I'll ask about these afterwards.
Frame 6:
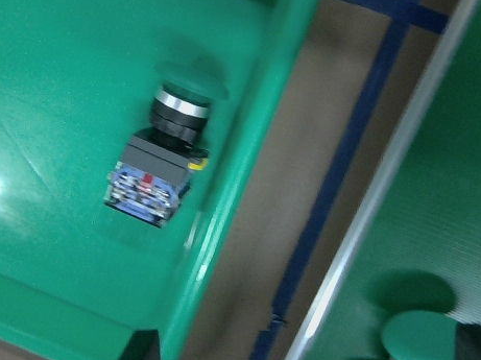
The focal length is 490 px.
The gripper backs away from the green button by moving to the left.
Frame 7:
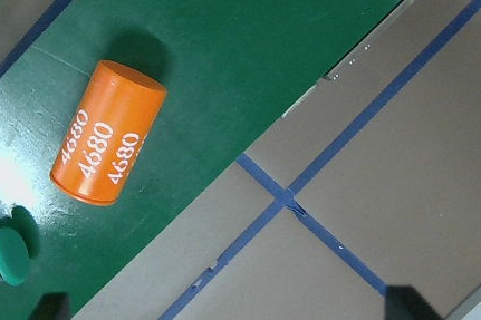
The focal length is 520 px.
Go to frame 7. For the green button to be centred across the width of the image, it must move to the right.
